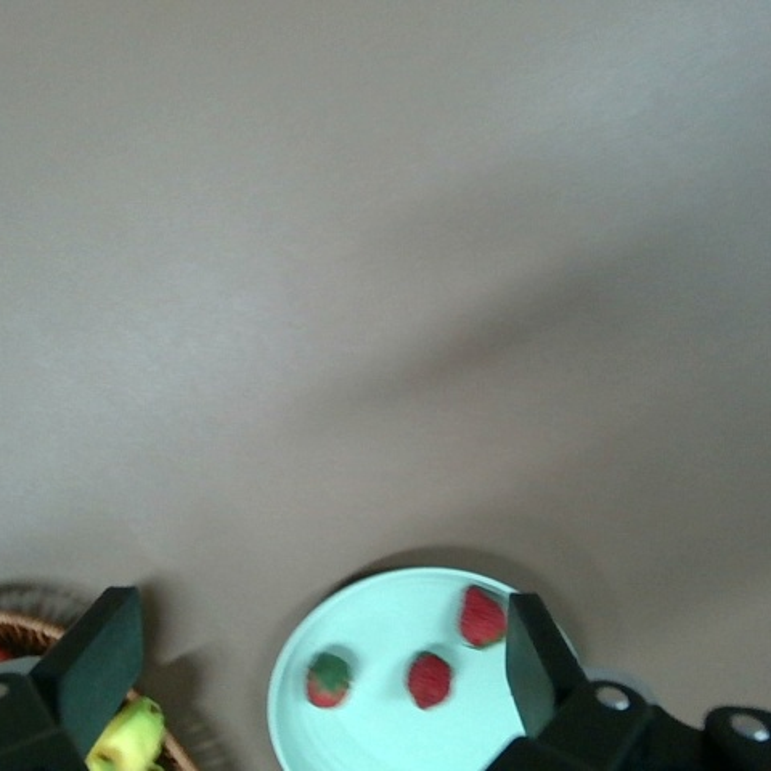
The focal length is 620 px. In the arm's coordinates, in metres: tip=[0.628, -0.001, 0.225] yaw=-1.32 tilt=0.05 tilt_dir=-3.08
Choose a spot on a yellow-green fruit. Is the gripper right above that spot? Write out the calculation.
Yellow-green fruit: at (129, 746)
Where the gripper would land: (351, 444)
Offset right in the image ~ -0.130 m
Offset up in the image ~ -0.163 m
Image right, in the arm's axes = (cos(yaw), sin(yaw)) = (cos(-1.32), sin(-1.32)) = (0.248, -0.969)
Image up, in the arm's axes = (-sin(yaw), cos(yaw)) = (0.969, 0.248)
Move = offset right * image right + offset up * image up = -0.130 * (0.248, -0.969) + (-0.163) * (0.969, 0.248) = (-0.190, 0.086) m
Target = tip + move = (0.628, -0.001) + (-0.190, 0.086) = (0.438, 0.085) m
Distance to move = sqrt((-0.190)**2 + 0.086**2) = 0.209 m
Lined up (within 0.02 m)? 0.209 >= 0.02, so no
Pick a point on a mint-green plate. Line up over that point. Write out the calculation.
Mint-green plate: at (397, 614)
Where the gripper would land: (351, 444)
Offset right in the image ~ 0.027 m
Offset up in the image ~ -0.113 m
Image right, in the arm's axes = (cos(yaw), sin(yaw)) = (cos(-1.32), sin(-1.32)) = (0.248, -0.969)
Image up, in the arm's axes = (-sin(yaw), cos(yaw)) = (0.969, 0.248)
Move = offset right * image right + offset up * image up = 0.027 * (0.248, -0.969) + (-0.113) * (0.969, 0.248) = (-0.103, -0.054) m
Target = tip + move = (0.628, -0.001) + (-0.103, -0.054) = (0.525, -0.055) m
Distance to move = sqrt((-0.103)**2 + (-0.054)**2) = 0.116 m
Lined up already (within 0.02 m)? 0.116 >= 0.02, so no
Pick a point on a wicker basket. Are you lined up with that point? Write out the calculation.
Wicker basket: at (26, 635)
Where the gripper would land: (351, 444)
Offset right in the image ~ -0.203 m
Offset up in the image ~ -0.111 m
Image right, in the arm's axes = (cos(yaw), sin(yaw)) = (cos(-1.32), sin(-1.32)) = (0.248, -0.969)
Image up, in the arm's axes = (-sin(yaw), cos(yaw)) = (0.969, 0.248)
Move = offset right * image right + offset up * image up = -0.203 * (0.248, -0.969) + (-0.111) * (0.969, 0.248) = (-0.158, 0.169) m
Target = tip + move = (0.628, -0.001) + (-0.158, 0.169) = (0.470, 0.168) m
Distance to move = sqrt((-0.158)**2 + 0.169**2) = 0.231 m
Lined up (within 0.02 m)? 0.231 >= 0.02, so no
